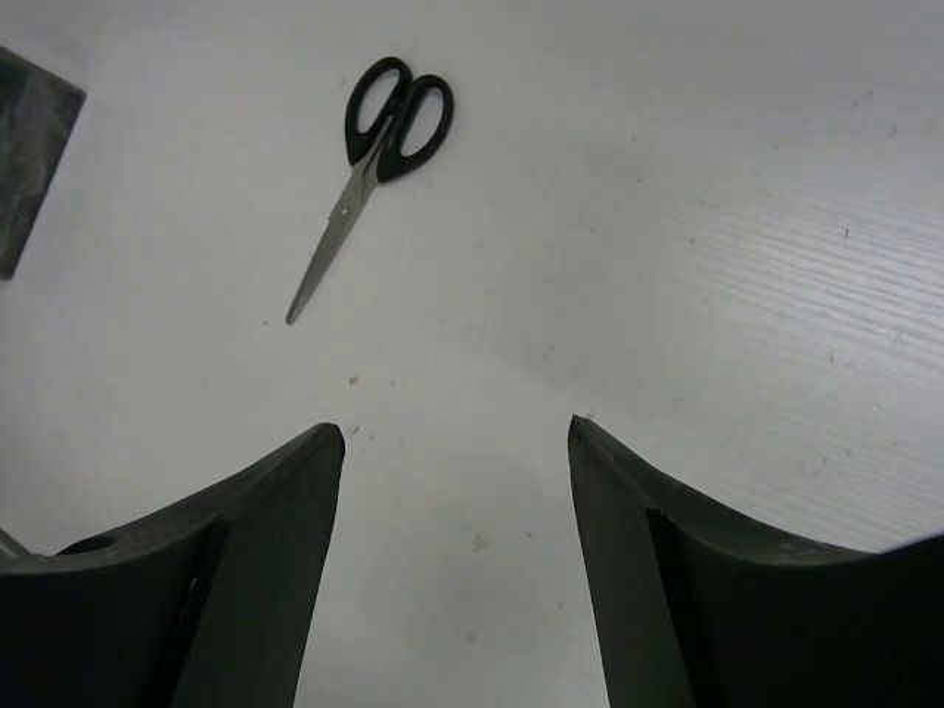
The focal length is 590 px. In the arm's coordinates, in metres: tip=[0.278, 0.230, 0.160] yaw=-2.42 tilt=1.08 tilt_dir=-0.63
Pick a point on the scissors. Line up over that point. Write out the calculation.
Scissors: pixel (378, 161)
Where the gripper would land: (573, 440)
Offset right in the picture ~ -0.098 m
Offset up in the picture ~ 0.150 m
Picture right, in the arm's axes = (cos(yaw), sin(yaw)) = (cos(-2.42), sin(-2.42)) = (-0.751, -0.661)
Picture up, in the arm's axes = (-sin(yaw), cos(yaw)) = (0.661, -0.751)
Move = offset right * picture right + offset up * picture up = -0.098 * (-0.751, -0.661) + 0.150 * (0.661, -0.751) = (0.173, -0.048) m
Target = tip + move = (0.278, 0.230) + (0.173, -0.048) = (0.451, 0.182) m
Distance to move = sqrt(0.173**2 + (-0.048)**2) = 0.180 m
Already lined up (within 0.02 m)? 0.180 >= 0.02, so no
